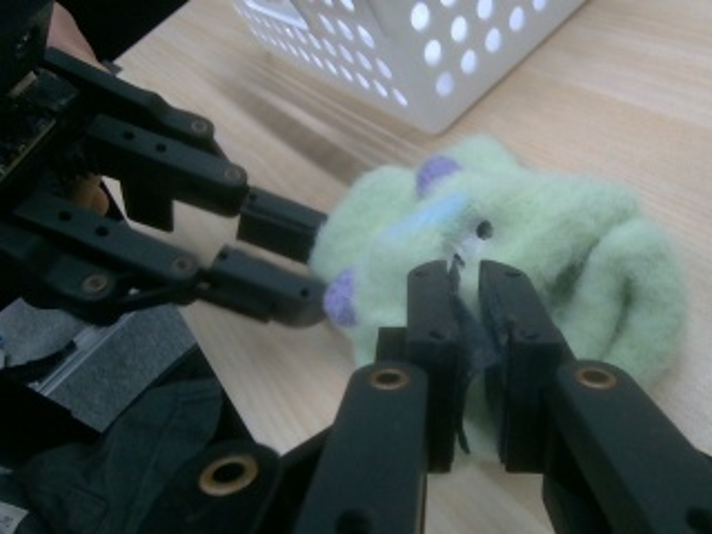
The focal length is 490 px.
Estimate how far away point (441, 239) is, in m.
0.107
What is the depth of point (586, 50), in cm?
21.5
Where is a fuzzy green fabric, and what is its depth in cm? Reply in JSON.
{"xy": [472, 205], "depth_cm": 10.9}
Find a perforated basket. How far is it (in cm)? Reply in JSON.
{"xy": [417, 56], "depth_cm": 18.6}
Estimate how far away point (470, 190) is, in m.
0.112
